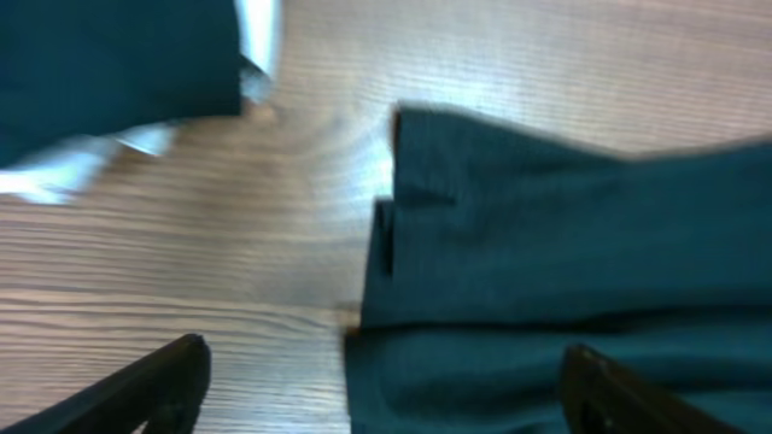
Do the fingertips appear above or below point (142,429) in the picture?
Above.

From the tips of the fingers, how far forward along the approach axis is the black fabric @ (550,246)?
~16.1 centimetres.

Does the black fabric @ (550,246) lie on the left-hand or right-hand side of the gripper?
Right.

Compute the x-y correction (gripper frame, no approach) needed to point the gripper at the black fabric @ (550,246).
Right: 11.2 centimetres / down: 6.3 centimetres.

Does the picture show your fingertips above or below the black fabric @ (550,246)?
Below.

